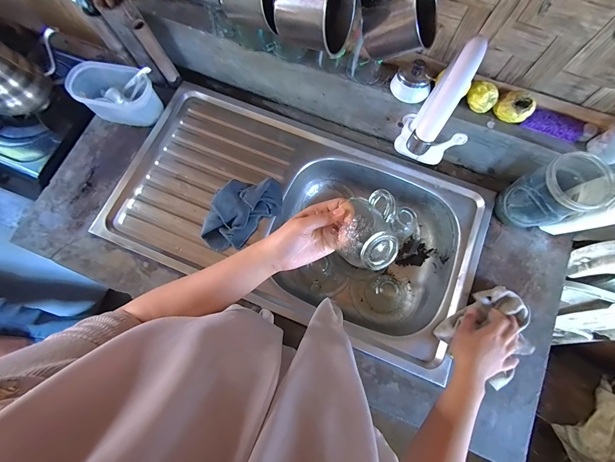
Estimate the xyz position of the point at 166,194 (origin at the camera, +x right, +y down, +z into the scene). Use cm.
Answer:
(-30.6, -8.0, 60.4)

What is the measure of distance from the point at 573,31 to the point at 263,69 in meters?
0.515

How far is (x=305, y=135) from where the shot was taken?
0.642m

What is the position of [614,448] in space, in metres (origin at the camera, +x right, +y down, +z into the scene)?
(1.125, 0.796, 1.020)

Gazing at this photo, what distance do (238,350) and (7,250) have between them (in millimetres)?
1033

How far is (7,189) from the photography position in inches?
28.49

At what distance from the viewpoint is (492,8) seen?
1.376 ft

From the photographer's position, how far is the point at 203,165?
622 millimetres

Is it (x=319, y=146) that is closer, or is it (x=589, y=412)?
(x=319, y=146)

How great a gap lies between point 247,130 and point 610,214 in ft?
2.299

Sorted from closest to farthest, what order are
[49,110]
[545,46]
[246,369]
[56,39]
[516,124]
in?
[246,369] < [545,46] < [516,124] < [49,110] < [56,39]

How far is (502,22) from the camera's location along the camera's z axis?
1.409 feet

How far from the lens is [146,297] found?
1.220 ft

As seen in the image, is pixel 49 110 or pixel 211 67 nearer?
pixel 211 67

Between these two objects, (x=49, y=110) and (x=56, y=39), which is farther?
(x=56, y=39)

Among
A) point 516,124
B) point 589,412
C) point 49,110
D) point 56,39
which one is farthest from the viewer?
point 589,412

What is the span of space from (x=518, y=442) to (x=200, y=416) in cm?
58.9

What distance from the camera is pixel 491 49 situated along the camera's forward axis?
464mm

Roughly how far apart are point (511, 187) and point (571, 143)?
106 millimetres

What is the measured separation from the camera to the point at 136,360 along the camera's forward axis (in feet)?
0.695

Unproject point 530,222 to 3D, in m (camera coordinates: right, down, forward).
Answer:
(0.439, -0.017, 0.549)

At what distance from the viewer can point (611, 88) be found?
0.446m

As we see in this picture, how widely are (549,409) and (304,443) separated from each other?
4.883 ft
